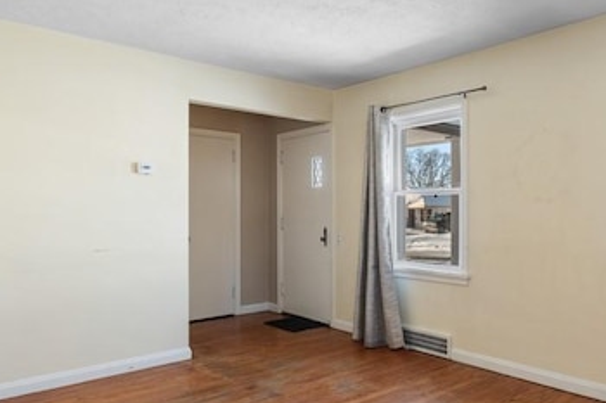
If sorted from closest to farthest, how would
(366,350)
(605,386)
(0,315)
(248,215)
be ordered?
(605,386), (0,315), (366,350), (248,215)

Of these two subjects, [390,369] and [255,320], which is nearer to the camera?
[390,369]

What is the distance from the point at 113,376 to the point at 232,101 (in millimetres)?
2442

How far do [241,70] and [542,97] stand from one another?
8.54 ft

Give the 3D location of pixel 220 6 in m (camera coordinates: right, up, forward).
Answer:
(-0.47, 1.19, 3.27)

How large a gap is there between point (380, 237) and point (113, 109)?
2.37 metres

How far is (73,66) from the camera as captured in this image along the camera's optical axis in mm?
3989

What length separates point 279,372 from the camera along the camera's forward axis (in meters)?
3.88

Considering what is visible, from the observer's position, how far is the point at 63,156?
3927 millimetres

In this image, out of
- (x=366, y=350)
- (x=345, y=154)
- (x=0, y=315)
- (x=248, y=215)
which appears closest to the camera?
(x=0, y=315)

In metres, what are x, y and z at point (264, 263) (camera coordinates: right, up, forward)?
(-0.44, -0.77, 6.29)

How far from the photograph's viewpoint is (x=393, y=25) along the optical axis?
3430mm

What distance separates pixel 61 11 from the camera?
11.6 feet

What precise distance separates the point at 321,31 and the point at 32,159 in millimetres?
2163

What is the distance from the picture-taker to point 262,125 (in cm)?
630

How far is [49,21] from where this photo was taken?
374cm

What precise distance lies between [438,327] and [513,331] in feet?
2.47

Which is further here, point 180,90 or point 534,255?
point 180,90

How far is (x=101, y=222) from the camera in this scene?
407cm

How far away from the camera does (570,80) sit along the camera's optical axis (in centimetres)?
322

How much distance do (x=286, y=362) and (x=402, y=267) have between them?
1.34 metres

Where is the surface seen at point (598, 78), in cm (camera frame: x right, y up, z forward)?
(193, 81, 306)

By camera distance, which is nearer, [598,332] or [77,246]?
[598,332]
